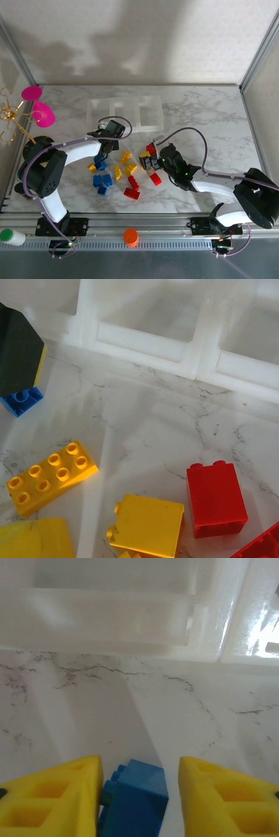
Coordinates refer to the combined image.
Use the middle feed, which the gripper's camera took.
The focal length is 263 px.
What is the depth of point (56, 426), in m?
0.241
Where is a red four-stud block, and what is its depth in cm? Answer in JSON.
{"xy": [216, 496], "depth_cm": 16.2}
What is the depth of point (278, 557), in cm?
14.9
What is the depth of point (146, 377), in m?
0.270
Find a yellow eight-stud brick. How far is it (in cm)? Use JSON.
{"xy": [52, 473], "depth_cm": 20.2}
